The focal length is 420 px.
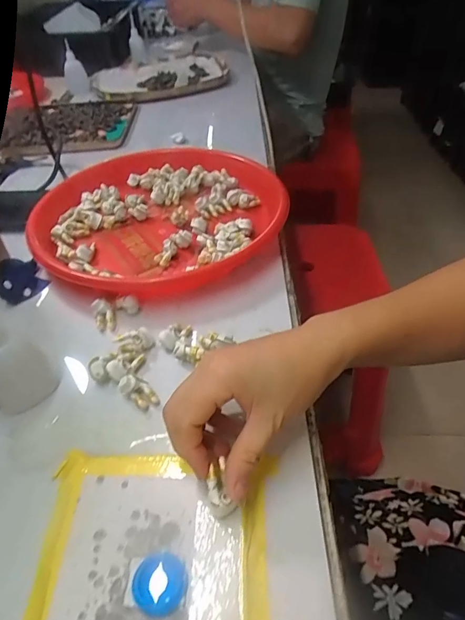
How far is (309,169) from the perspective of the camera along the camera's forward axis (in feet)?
4.207

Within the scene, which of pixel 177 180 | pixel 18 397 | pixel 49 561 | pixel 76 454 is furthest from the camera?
pixel 177 180

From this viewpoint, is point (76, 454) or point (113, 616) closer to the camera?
point (113, 616)

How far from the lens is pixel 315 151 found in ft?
4.403

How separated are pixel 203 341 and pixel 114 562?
17.3 cm

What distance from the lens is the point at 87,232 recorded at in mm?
501

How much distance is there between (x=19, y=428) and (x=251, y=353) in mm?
198

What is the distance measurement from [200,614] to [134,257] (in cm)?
34.1

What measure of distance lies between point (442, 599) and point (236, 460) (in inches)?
10.28

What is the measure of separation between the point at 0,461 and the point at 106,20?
1.535 m

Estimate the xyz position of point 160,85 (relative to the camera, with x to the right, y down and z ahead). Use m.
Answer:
(-0.158, -0.493, 0.913)

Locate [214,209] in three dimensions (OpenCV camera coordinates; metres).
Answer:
(-0.022, -0.123, 0.510)

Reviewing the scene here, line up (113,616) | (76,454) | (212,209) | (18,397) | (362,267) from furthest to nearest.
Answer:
1. (362,267)
2. (212,209)
3. (18,397)
4. (76,454)
5. (113,616)

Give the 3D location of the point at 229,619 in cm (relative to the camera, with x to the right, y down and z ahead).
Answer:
(-0.2, 16.6, 22.3)

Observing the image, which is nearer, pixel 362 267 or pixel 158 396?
pixel 158 396

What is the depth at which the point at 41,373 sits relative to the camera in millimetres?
335

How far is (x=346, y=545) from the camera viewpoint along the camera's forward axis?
0.403 m

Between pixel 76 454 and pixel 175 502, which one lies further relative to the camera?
pixel 76 454

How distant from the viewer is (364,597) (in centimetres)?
37.1

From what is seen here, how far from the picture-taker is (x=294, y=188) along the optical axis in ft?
4.424

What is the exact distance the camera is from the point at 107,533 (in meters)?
0.256

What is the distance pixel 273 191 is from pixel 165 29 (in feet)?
3.968

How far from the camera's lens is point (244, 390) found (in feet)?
0.809
